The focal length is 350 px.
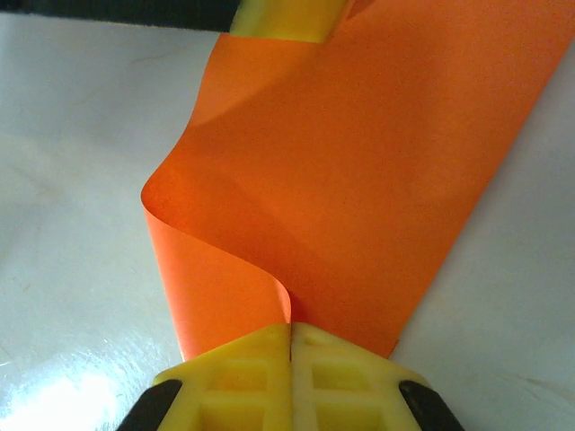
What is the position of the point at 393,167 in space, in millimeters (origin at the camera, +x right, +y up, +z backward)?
(28, 13, -92)

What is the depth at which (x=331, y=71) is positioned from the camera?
0.326ft

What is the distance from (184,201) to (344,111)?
0.214 ft

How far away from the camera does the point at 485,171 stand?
0.08 metres

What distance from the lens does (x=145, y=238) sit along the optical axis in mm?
147

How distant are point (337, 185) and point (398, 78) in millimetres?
32

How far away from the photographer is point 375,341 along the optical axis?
97 mm

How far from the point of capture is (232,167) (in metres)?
0.12

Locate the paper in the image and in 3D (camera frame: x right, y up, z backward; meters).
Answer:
[360,180], at (0.021, 0.010, -0.097)

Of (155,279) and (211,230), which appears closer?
(211,230)

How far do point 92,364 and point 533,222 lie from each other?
190 mm

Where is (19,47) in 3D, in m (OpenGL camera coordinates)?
(-0.151, 0.096, -0.199)

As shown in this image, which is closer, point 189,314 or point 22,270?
point 189,314

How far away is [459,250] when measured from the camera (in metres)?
0.09

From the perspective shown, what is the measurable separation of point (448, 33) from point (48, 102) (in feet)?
0.63

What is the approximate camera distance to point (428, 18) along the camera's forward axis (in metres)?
0.09

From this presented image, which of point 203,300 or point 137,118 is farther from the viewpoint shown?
point 137,118

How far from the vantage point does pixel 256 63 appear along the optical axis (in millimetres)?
112
